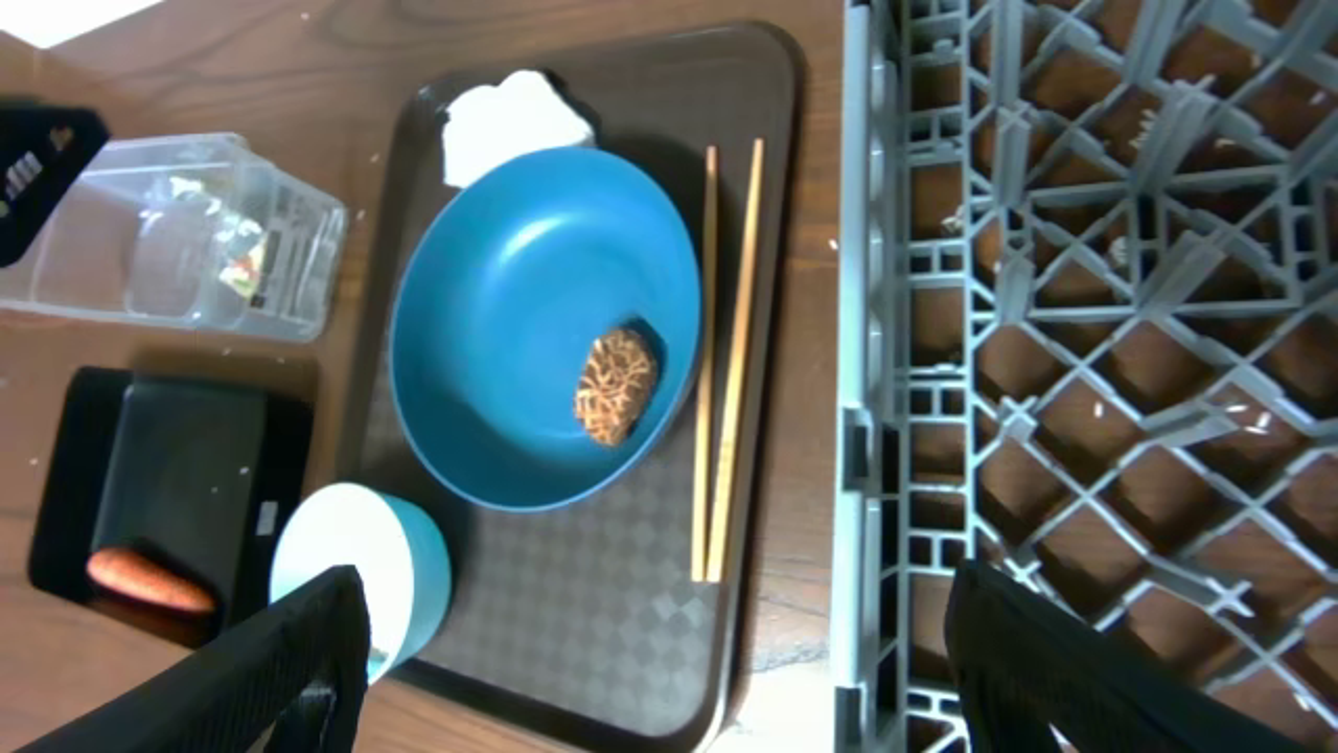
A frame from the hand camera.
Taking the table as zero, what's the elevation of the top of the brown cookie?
0.028 m
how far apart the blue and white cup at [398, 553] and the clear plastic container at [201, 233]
0.404 m
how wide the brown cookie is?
0.040 m
